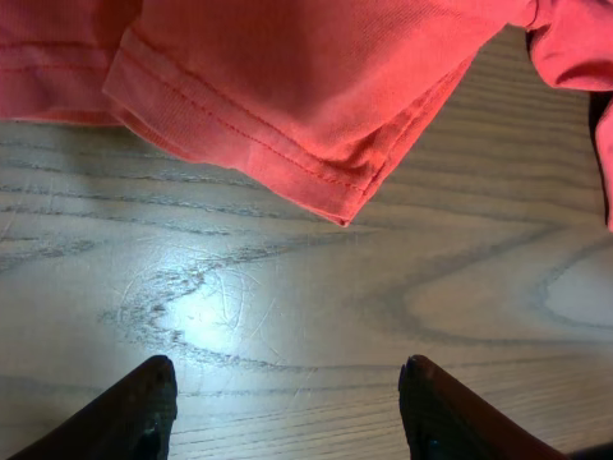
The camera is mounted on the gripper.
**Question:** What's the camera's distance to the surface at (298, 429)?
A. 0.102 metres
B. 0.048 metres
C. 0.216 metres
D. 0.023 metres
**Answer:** C

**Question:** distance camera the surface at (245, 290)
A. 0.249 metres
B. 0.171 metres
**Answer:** B

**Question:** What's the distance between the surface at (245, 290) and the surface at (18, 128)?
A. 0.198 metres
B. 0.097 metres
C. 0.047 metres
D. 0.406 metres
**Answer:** B

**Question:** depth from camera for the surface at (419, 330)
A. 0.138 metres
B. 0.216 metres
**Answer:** B

